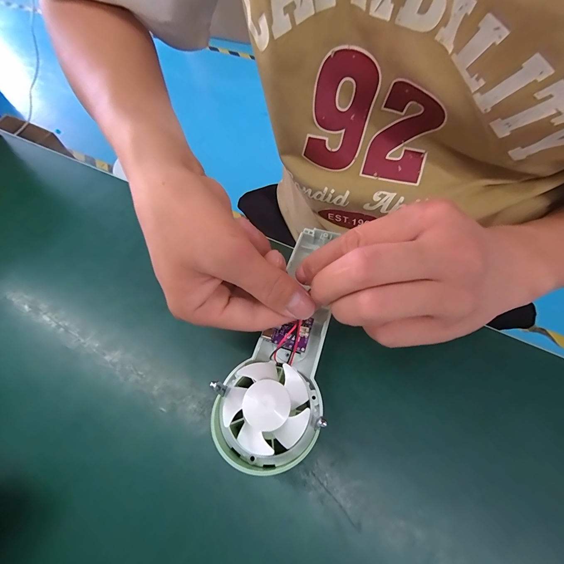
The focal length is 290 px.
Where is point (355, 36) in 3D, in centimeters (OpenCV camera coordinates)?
(4.9, -16.5, 19.2)

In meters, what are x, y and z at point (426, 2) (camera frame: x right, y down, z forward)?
(0.083, -0.161, 0.164)

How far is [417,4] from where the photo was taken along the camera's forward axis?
0.166 metres

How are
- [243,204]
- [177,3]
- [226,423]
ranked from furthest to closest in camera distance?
1. [243,204]
2. [177,3]
3. [226,423]

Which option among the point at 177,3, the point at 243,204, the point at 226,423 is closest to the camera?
the point at 226,423

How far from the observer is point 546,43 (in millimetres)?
137

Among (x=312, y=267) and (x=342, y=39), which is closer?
(x=312, y=267)

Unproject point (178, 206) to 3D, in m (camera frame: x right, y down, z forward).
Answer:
(-0.053, -0.039, 0.146)

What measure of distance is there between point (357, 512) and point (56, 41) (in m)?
0.373

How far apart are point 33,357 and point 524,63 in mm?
374

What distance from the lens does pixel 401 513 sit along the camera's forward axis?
0.556 feet

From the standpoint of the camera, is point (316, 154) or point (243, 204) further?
point (243, 204)

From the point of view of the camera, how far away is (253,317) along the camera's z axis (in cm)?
17.4

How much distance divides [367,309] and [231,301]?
8.2 cm

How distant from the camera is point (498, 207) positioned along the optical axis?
0.240 m

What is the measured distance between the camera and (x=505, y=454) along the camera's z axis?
0.184 m

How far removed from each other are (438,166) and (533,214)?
0.103 m

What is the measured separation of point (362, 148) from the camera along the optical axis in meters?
0.245

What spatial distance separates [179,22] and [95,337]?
262 millimetres

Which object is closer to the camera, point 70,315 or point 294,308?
point 294,308

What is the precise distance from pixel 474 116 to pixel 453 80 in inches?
1.08

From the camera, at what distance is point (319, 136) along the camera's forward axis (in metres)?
0.232

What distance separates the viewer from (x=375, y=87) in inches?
8.57
